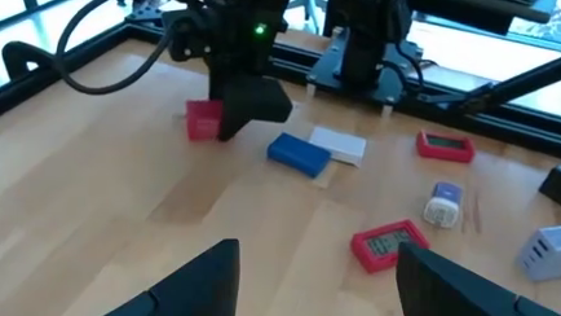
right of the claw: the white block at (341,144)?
Yes.
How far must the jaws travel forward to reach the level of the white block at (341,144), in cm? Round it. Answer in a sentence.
Along the gripper's pointing direction, the white block at (341,144) lies ahead of the fingertips by 37 centimetres.
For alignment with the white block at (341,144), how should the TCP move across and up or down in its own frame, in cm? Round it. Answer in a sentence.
The gripper should go 6 centimetres to the right and 6 centimetres down.
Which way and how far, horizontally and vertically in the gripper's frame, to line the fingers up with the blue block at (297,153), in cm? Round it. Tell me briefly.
Move 1 centimetre to the right and 7 centimetres down.
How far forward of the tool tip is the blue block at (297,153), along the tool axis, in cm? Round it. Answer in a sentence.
Along the gripper's pointing direction, the blue block at (297,153) lies ahead of the fingertips by 35 centimetres.
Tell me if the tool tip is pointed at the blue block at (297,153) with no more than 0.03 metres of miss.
No.
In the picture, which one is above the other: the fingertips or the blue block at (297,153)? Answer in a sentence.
The blue block at (297,153) appears above the fingertips in the picture.
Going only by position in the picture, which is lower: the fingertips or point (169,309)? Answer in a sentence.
Point (169,309) is lower in the picture.
